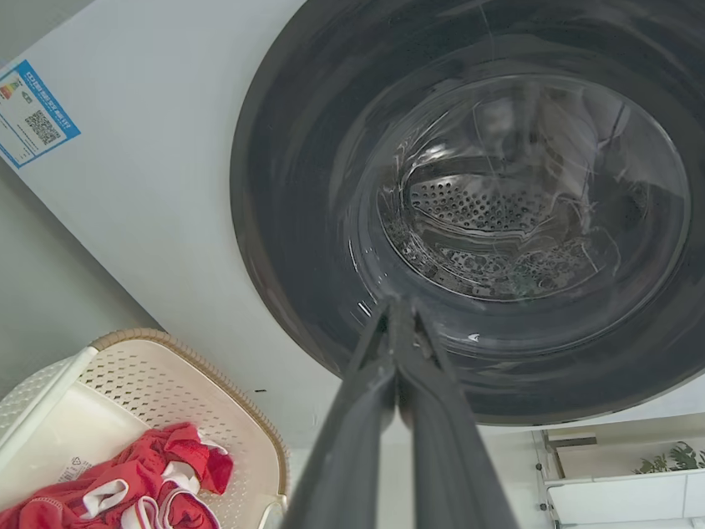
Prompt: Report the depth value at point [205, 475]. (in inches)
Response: I'd say 19.7 in.

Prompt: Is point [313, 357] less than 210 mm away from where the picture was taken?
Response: no

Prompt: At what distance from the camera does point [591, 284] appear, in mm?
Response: It's roughly 409 mm from the lens.

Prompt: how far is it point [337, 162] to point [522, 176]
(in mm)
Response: I'd say 175 mm.

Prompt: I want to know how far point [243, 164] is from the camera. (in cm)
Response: Looks like 38.7 cm.

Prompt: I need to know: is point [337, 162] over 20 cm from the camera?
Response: yes

